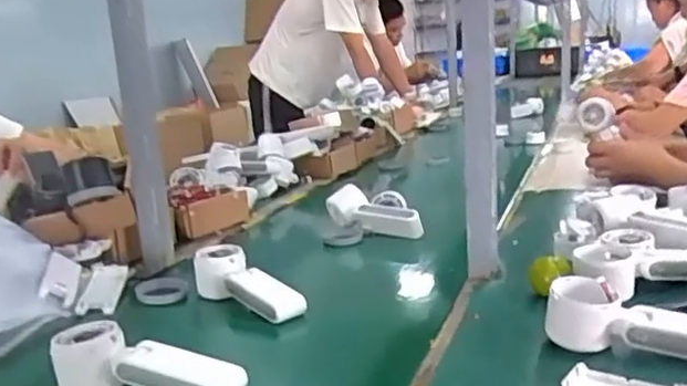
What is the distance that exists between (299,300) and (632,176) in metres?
0.664

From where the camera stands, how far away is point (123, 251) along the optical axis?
0.958 meters

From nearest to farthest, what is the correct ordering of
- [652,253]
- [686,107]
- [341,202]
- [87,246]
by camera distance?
[652,253], [87,246], [341,202], [686,107]

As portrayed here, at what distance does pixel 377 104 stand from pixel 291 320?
1.419m

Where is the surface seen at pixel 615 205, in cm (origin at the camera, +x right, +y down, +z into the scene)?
(34.4, 1.5, 86.1)

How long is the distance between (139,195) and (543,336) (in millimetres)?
576

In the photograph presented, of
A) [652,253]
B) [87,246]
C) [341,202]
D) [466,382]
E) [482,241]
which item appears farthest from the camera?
[341,202]

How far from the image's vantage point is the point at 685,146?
122.9 cm

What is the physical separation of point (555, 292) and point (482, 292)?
0.140m

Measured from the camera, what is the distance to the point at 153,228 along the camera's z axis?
97.4 cm

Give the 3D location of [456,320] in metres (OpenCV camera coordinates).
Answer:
(0.113, 0.127, 0.686)

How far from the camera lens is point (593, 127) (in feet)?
3.708

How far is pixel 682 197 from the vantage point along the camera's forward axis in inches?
35.75

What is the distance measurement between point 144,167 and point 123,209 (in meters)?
0.062

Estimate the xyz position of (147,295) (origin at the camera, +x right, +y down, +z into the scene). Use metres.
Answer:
(-0.233, 0.123, 0.832)

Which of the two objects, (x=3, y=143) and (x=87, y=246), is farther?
(x=3, y=143)

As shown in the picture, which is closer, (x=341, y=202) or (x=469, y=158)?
(x=469, y=158)

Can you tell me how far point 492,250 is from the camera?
795mm

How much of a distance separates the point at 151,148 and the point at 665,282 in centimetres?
64.9

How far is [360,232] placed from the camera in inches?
42.48

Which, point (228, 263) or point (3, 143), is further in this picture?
point (3, 143)

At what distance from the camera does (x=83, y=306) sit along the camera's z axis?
2.630 ft

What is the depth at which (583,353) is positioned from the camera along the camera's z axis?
0.579 metres
